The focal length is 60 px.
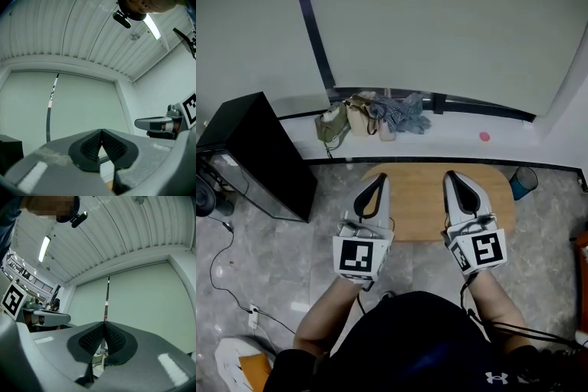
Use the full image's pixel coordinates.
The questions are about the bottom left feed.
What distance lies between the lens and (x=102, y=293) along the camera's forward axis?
150.9 cm

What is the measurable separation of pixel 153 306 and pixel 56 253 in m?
2.93

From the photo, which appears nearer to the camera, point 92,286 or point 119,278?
point 119,278

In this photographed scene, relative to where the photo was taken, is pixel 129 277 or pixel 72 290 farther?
pixel 72 290

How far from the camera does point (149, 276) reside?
88.5cm

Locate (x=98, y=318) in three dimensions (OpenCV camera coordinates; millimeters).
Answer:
(15, 562, 1252)

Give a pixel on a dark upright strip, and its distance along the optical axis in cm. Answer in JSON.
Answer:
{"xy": [106, 297], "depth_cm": 137.9}

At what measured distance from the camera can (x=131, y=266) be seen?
1.21 meters

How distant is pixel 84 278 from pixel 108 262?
1.04m

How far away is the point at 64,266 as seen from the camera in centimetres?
204.7

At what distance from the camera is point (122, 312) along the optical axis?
1007mm

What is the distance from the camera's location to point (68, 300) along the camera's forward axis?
2.27 meters

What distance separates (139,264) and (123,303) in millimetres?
1035

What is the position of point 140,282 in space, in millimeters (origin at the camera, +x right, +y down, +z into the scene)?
(875, -231, 970)

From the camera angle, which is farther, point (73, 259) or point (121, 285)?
point (73, 259)

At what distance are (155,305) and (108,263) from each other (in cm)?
151.4

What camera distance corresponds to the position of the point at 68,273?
94.21 inches

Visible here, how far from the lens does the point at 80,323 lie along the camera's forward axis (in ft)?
5.03
